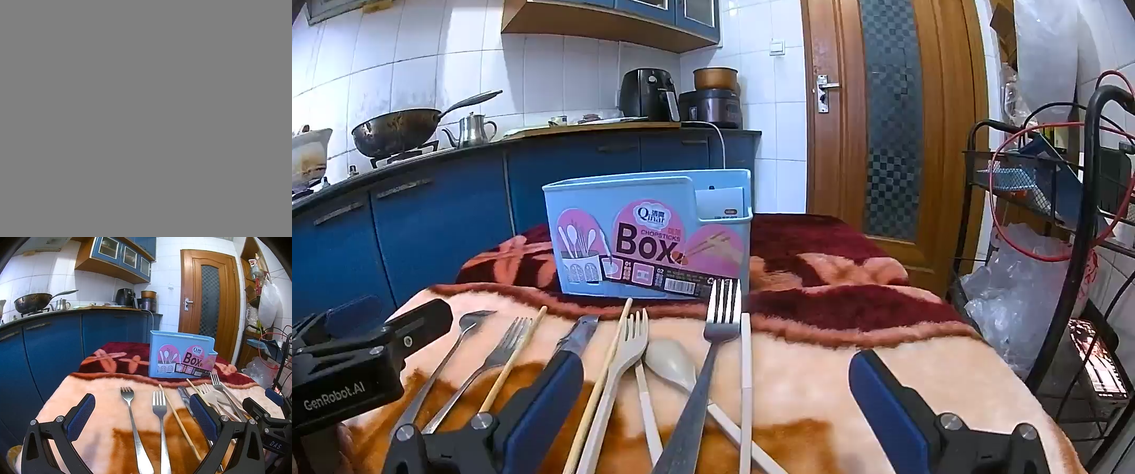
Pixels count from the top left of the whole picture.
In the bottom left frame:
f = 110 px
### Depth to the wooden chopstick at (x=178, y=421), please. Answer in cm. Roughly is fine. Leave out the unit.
14

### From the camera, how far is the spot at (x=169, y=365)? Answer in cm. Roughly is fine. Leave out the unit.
26

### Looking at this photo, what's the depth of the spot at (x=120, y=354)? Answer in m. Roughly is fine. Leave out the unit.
0.40

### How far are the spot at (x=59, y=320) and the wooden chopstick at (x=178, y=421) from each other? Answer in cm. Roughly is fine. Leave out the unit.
67

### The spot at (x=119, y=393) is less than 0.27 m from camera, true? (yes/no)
Yes.

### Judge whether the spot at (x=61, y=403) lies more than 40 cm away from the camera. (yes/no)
No.

